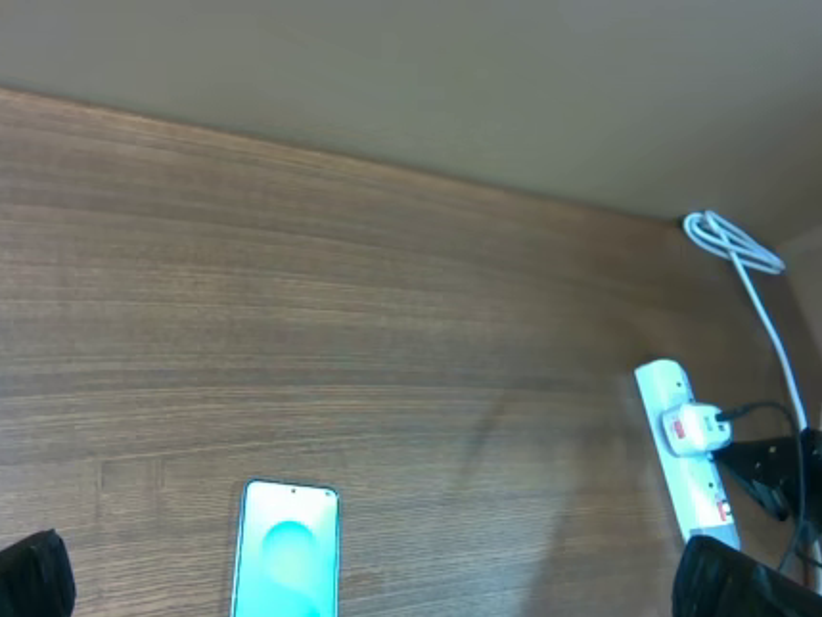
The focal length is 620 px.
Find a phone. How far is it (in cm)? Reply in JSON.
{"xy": [286, 587], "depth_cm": 40.7}
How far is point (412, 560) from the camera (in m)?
0.463
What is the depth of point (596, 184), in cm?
72.1
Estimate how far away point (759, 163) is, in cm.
73.2
